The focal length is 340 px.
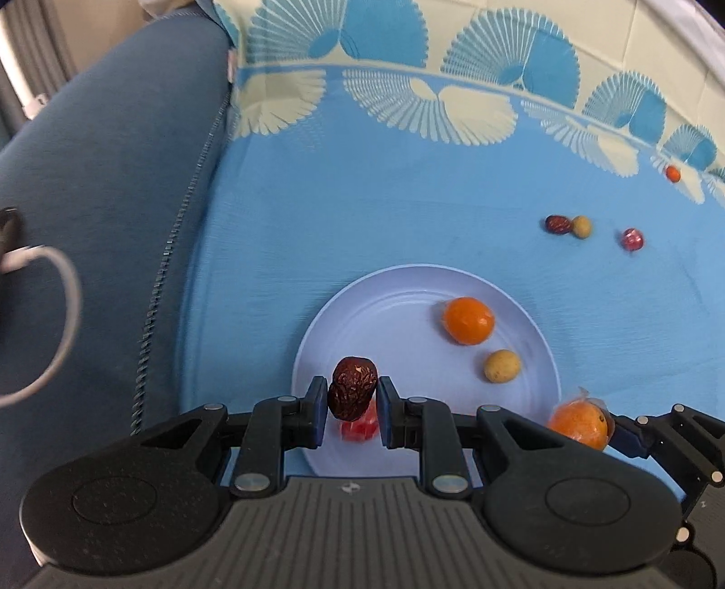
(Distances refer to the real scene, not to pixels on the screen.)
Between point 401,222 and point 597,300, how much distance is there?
0.227 m

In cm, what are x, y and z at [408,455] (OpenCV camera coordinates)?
(3.8, 10.5, 21.4)

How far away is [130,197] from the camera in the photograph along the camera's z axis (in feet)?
0.632

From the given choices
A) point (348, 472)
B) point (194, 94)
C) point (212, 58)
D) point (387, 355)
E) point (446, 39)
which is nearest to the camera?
point (348, 472)

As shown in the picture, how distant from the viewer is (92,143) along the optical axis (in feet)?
0.547

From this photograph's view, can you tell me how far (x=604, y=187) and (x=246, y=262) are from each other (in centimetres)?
49.8

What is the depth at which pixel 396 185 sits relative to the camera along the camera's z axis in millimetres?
346

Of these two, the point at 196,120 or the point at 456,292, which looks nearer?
the point at 456,292

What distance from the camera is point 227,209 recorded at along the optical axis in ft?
1.004

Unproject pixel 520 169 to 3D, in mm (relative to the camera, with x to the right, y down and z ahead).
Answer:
(219, -175, 377)

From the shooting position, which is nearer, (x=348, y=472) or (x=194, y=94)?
(x=348, y=472)

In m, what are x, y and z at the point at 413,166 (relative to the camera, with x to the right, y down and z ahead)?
(0.070, -0.158, 0.363)

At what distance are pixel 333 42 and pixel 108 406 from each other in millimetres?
502

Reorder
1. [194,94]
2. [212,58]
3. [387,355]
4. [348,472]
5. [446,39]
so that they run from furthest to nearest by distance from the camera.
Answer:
1. [446,39]
2. [212,58]
3. [194,94]
4. [387,355]
5. [348,472]

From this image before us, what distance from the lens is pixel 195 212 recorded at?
287mm

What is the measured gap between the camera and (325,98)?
1.373ft

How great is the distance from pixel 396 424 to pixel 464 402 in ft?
0.499

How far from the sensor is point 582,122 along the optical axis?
1.506 ft

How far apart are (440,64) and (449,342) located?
0.436 meters

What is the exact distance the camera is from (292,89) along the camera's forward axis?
0.411m

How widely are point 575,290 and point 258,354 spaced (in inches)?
12.19

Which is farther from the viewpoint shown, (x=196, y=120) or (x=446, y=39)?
(x=446, y=39)

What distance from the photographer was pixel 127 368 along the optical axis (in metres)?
0.176
